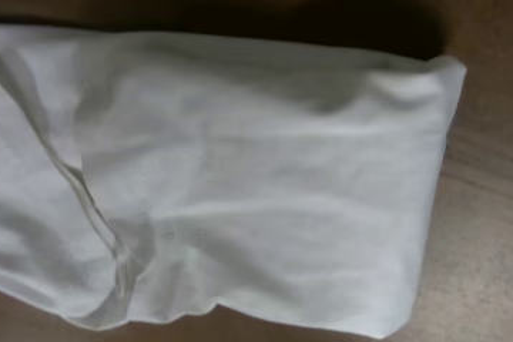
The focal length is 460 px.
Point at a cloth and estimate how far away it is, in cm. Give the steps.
Position in the image: (150, 177)
Edge pixels: (139, 319), (153, 33)
Span in pixels = sqrt((153 - 139)^2 + (319 - 33)^2) = 286 px
True span: about 15.3 cm
Distance = focal length * true span / span in pixels = 460 * 15.3 / 286 = 24.6 cm
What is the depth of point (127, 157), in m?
0.220
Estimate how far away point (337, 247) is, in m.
0.232
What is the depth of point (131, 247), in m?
0.261
